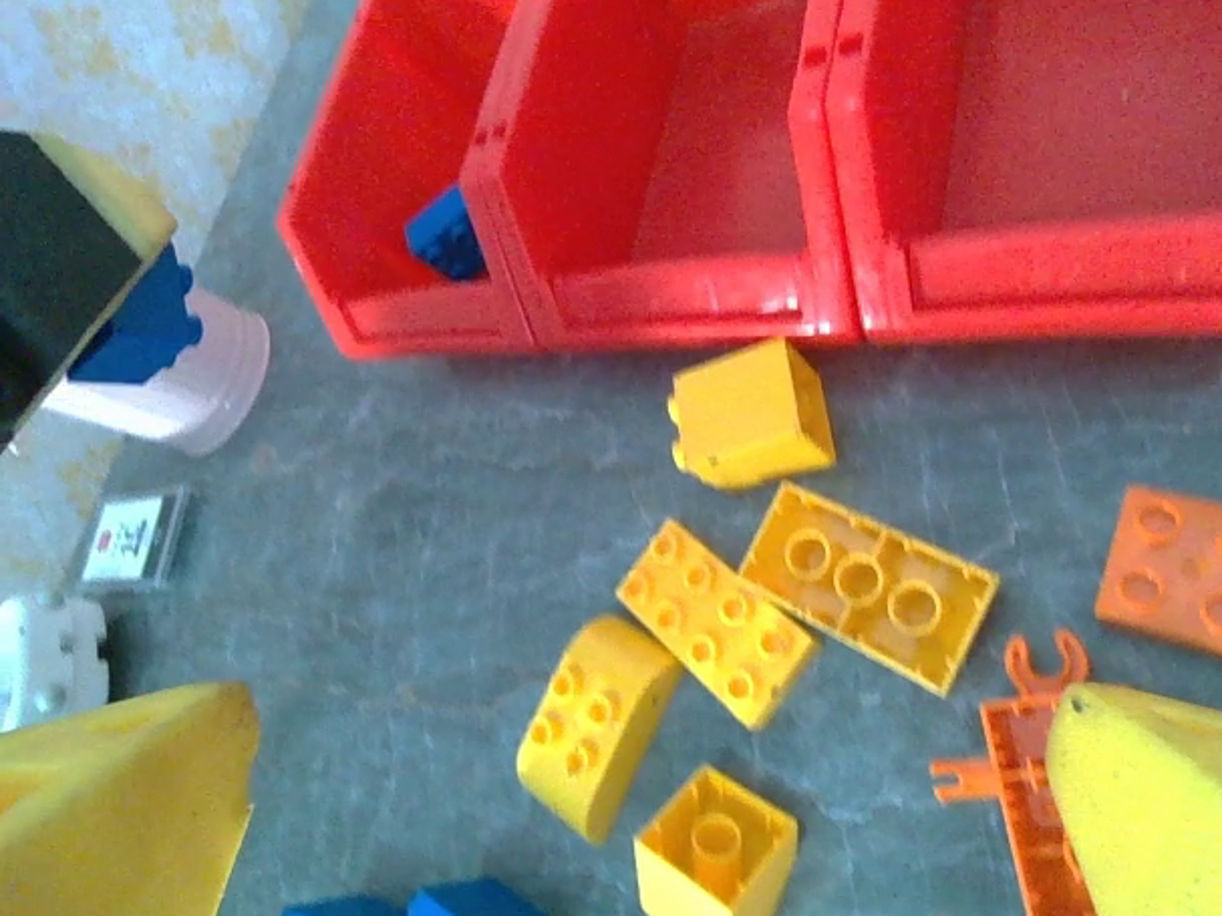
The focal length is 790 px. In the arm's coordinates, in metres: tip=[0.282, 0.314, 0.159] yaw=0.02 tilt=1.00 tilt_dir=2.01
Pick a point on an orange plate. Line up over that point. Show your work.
Orange plate: pixel (1198, 580)
Spot straight below the gripper: (951, 753)
Offset right in the picture ≈ 0.063 m
Offset up in the picture ≈ 0.033 m
Picture right, in the arm's axes = (cos(yaw), sin(yaw)) = (cos(0.02), sin(0.02)) = (1.000, 0.020)
Picture up, in the arm's axes = (-sin(yaw), cos(yaw)) = (-0.020, 1.000)
Move = offset right × picture right + offset up × picture up = 0.063 × (1.000, 0.020) + 0.033 × (-0.020, 1.000) = (0.062, 0.034) m
Target = tip + move = (0.282, 0.314) + (0.062, 0.034) = (0.344, 0.348) m
Distance to move = √(0.062² + 0.034²) = 0.071 m
Lined up before moving (within 0.02 m)? 0.071 ≥ 0.02, so no
